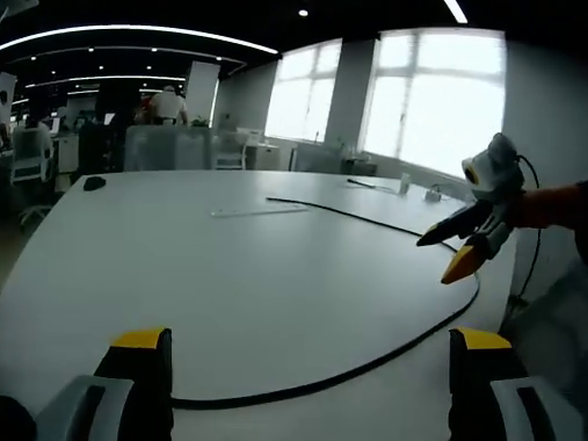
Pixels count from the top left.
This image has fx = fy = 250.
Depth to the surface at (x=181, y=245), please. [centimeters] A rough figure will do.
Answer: 40cm
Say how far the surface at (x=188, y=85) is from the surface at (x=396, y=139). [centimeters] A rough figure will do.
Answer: 543cm
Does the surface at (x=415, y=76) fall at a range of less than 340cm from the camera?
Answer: yes
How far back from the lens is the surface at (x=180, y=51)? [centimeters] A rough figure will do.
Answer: 432cm
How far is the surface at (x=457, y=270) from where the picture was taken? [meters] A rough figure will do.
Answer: 0.24m
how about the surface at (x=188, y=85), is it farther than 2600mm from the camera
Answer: yes
